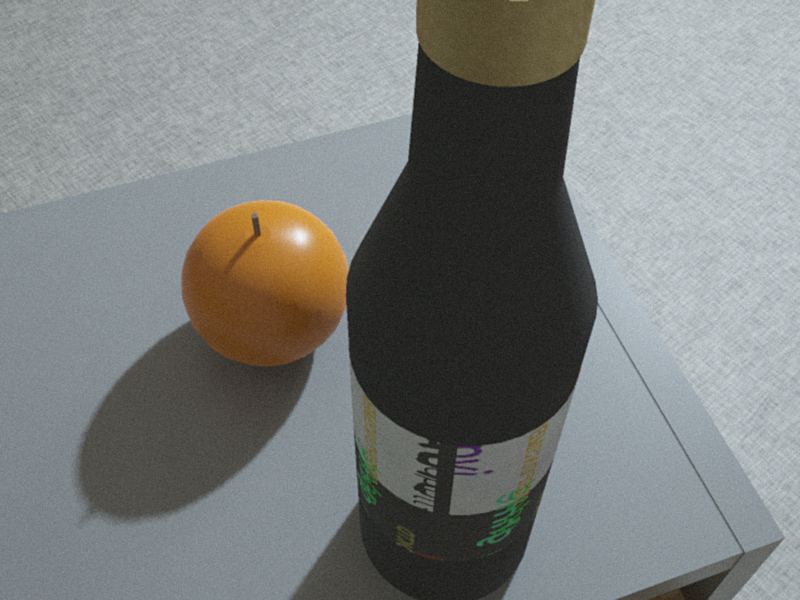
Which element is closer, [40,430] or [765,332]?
[40,430]

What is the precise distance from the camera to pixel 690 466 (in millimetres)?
355

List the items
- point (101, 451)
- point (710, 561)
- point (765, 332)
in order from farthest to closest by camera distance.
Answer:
point (765, 332), point (101, 451), point (710, 561)

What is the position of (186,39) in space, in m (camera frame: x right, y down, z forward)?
(-0.272, -0.331, 1.228)

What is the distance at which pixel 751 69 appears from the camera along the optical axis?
3.948 feet

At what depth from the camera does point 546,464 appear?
265 mm

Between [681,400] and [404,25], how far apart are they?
967mm

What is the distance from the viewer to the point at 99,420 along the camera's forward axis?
0.364 m

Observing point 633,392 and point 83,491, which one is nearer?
point 83,491

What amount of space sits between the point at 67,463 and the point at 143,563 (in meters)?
0.051

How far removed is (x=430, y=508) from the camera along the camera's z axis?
0.863 feet

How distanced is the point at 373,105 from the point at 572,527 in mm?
882

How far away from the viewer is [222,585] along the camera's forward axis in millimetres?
327

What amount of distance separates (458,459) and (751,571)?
0.183 meters

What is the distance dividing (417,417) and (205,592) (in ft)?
0.464

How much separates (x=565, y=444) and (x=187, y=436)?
141mm

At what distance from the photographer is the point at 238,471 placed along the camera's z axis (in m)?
0.352

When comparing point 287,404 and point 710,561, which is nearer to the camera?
point 710,561

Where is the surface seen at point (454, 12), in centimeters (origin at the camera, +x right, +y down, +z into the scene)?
(0.9, -4.5, 15.2)

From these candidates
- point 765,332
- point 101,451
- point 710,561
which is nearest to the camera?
point 710,561

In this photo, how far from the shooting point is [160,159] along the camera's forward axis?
3.622ft

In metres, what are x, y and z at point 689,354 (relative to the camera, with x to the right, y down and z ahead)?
(0.286, 0.054, 0.954)

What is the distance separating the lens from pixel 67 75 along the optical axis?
3.891 feet
